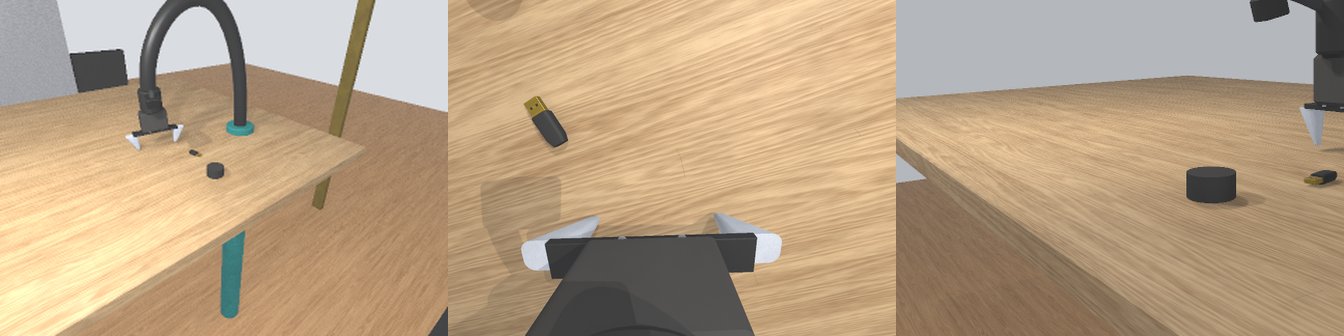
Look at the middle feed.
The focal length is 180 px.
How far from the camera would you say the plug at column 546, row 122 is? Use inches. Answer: 5.4 in
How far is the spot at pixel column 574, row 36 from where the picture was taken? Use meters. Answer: 0.131 m
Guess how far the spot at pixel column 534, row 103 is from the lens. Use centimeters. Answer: 13.6 cm
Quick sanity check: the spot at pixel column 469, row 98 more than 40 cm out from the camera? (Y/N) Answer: N
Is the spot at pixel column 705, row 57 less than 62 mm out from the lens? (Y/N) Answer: N
